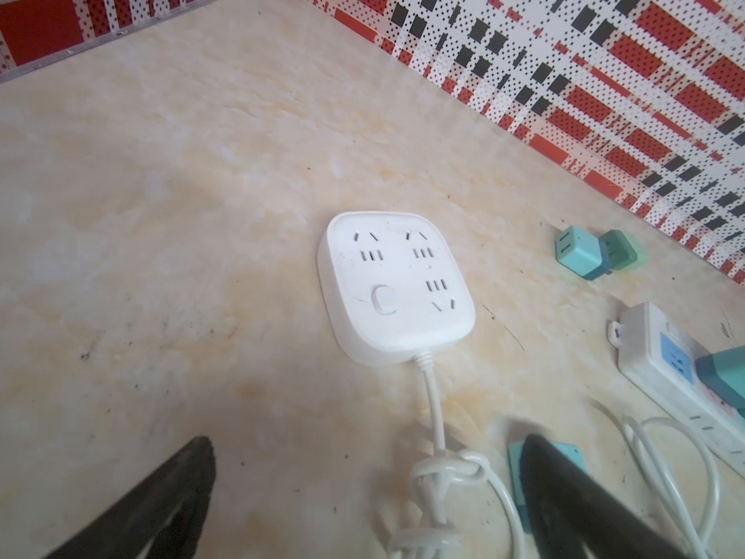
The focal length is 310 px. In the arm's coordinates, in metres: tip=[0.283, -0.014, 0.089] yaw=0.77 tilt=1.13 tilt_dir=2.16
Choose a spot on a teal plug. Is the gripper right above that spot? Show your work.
Teal plug: at (740, 379)
Spot straight below the gripper: (304, 484)
Offset right in the picture ~ 0.341 m
Offset up in the picture ~ 0.070 m
Picture right, in the arm's axes = (cos(yaw), sin(yaw)) = (cos(0.77), sin(0.77)) = (0.718, 0.696)
Picture up, in the arm's axes = (-sin(yaw), cos(yaw)) = (-0.696, 0.718)
Move = offset right * picture right + offset up * picture up = 0.341 * (0.718, 0.696) + 0.070 * (-0.696, 0.718) = (0.196, 0.288) m
Goal = tip + move = (0.283, -0.014) + (0.196, 0.288) = (0.479, 0.274) m
Distance to move = sqrt(0.196**2 + 0.288**2) = 0.348 m
Lined up (within 0.02 m)? 0.348 >= 0.02, so no
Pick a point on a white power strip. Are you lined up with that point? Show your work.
White power strip: at (659, 352)
Spot straight below the gripper: (304, 484)
Offset right in the picture ~ 0.296 m
Offset up in the picture ~ 0.096 m
Picture right, in the arm's axes = (cos(yaw), sin(yaw)) = (cos(0.77), sin(0.77)) = (0.718, 0.696)
Picture up, in the arm's axes = (-sin(yaw), cos(yaw)) = (-0.696, 0.718)
Move = offset right * picture right + offset up * picture up = 0.296 * (0.718, 0.696) + 0.096 * (-0.696, 0.718) = (0.146, 0.275) m
Goal = tip + move = (0.283, -0.014) + (0.146, 0.275) = (0.429, 0.261) m
Distance to move = sqrt(0.146**2 + 0.275**2) = 0.311 m
Lined up (within 0.02 m)? 0.311 >= 0.02, so no
